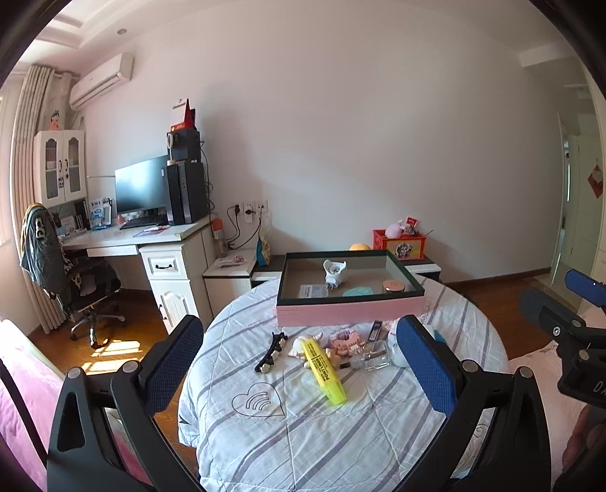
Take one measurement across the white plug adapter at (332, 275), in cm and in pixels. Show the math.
True size ≈ 6.7 cm
Edges: (331, 289), (335, 261)
Size in pixels = √((335 − 331)² + (289 − 261)²) = 28 px
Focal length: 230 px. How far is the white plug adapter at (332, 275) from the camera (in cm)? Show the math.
Depth = focal length × true size ÷ size in pixels = 230 × 6.7 ÷ 28 = 55.0 cm
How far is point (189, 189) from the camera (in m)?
1.208
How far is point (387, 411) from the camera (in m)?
0.217
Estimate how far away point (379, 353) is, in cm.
29.6
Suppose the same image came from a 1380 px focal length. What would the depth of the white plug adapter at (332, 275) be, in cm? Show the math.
Depth = focal length × true size ÷ size in pixels = 1380 × 6.7 ÷ 28 = 330.2 cm
